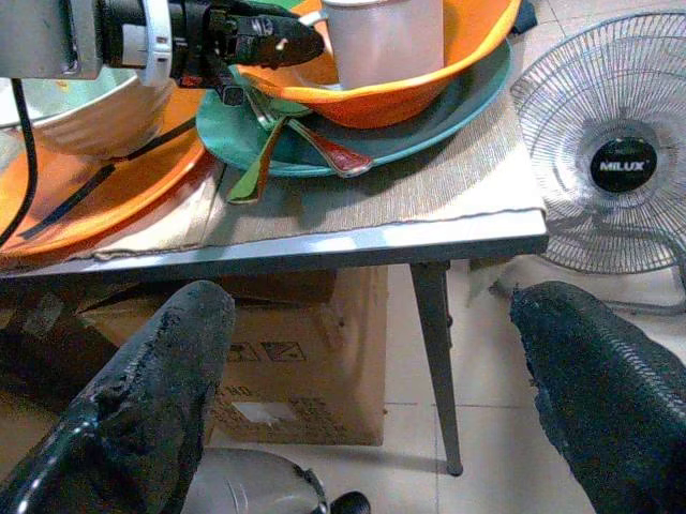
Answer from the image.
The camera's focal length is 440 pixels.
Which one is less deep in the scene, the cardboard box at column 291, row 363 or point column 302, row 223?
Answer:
Point column 302, row 223, I think.
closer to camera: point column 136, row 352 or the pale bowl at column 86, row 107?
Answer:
Point column 136, row 352 is nearer the lens.
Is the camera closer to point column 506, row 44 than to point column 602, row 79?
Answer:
Yes
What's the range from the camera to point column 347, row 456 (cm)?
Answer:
Roughly 81.4 cm from the viewpoint.
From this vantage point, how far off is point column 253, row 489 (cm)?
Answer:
Roughly 41.3 cm.
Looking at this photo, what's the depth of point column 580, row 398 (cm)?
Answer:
Point column 580, row 398 sits about 7.5 cm away.
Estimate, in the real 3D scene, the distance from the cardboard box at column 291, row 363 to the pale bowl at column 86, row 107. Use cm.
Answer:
Straight line: 38.5 cm.
